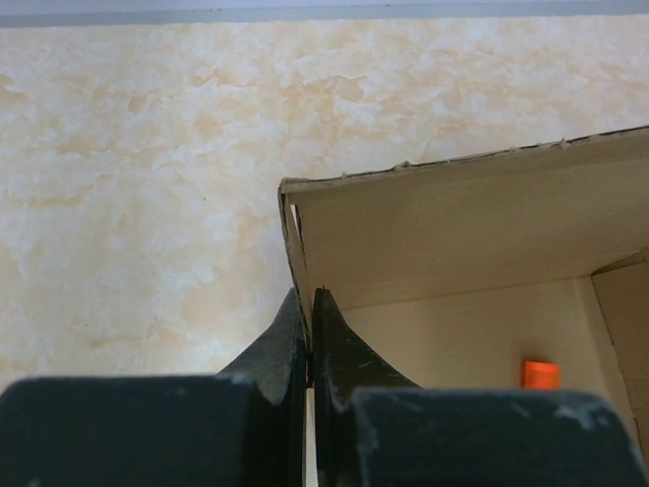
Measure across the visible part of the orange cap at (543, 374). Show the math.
Real size ≈ 2.6 cm
Edges: (523, 374), (558, 374)
Size in pixels = 558 - 523 = 35 px
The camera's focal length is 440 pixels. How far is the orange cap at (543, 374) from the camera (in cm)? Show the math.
Distance = focal length × real size / size in pixels = 440 × 2.6 / 35 = 32.7 cm
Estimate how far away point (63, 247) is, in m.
0.377
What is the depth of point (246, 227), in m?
0.384
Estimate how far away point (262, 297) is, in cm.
36.9
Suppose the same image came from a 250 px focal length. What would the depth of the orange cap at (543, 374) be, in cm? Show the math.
Distance = focal length × real size / size in pixels = 250 × 2.6 / 35 = 18.6 cm
